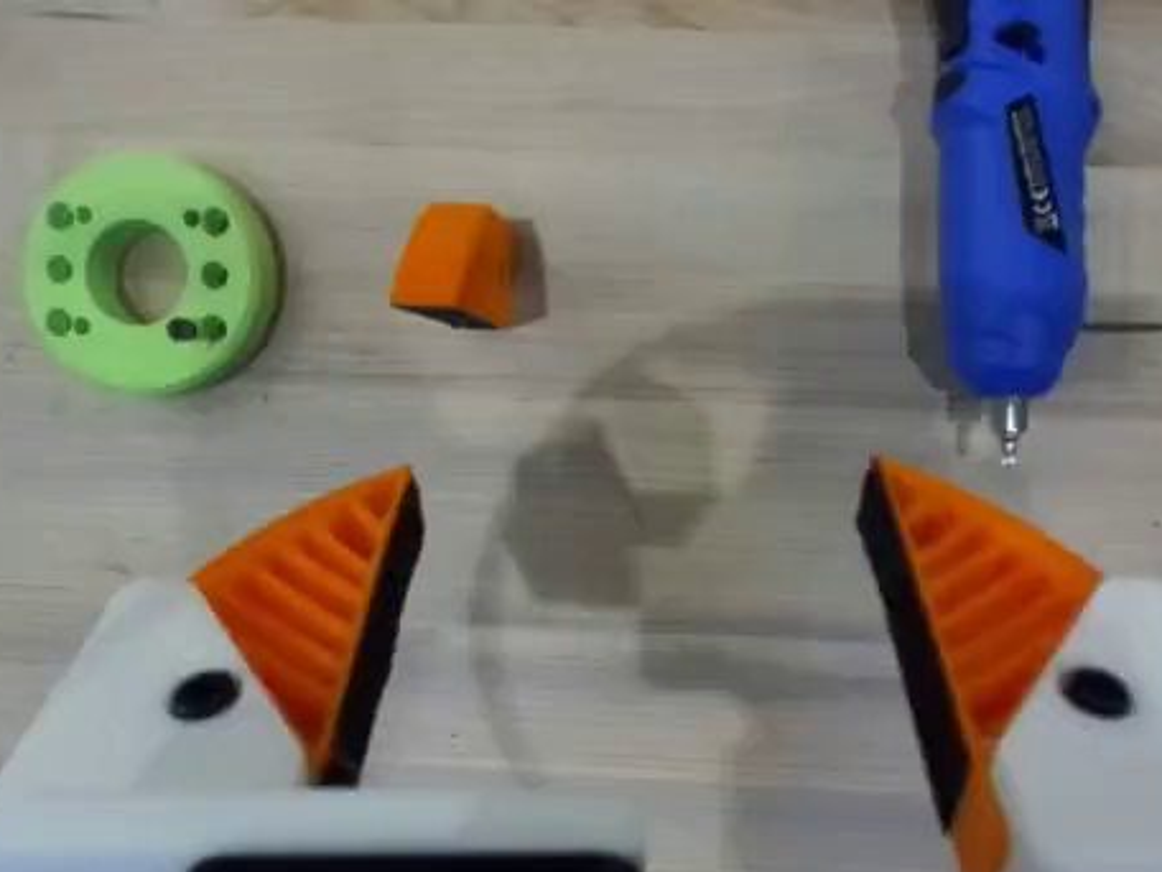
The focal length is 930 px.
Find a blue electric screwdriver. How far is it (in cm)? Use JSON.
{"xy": [1018, 105], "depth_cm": 30.1}
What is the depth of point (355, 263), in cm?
35.3
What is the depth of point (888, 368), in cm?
34.7
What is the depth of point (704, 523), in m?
0.35
